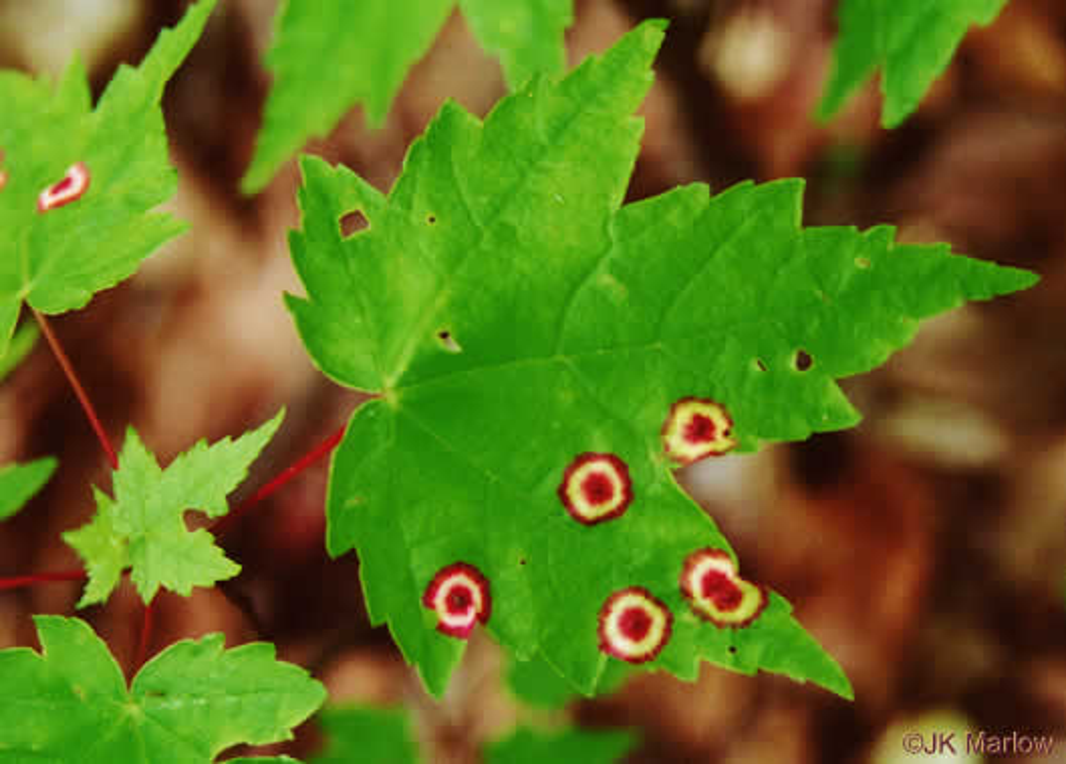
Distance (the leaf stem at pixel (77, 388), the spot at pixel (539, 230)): 6.2 cm
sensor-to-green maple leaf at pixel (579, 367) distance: 16.1 cm
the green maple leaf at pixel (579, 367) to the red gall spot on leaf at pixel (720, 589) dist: 2.7 cm
